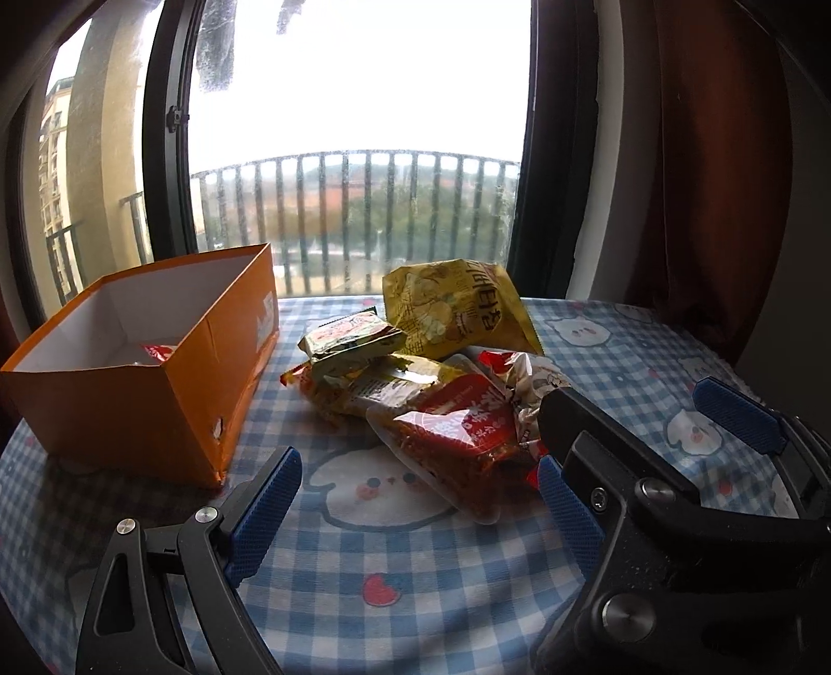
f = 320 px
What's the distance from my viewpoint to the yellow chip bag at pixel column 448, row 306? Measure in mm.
around 324mm

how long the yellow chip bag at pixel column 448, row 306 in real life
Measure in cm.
around 15.5cm

